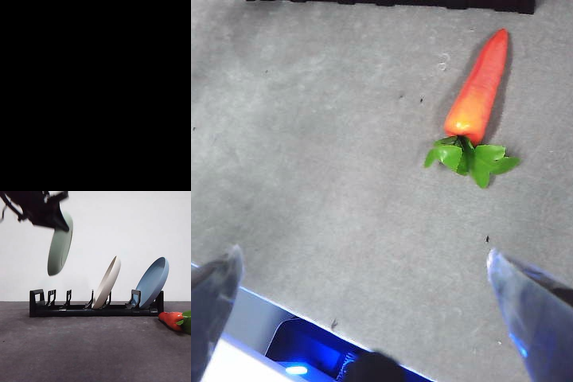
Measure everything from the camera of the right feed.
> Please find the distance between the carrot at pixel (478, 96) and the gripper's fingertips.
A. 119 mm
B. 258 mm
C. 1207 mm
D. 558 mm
B
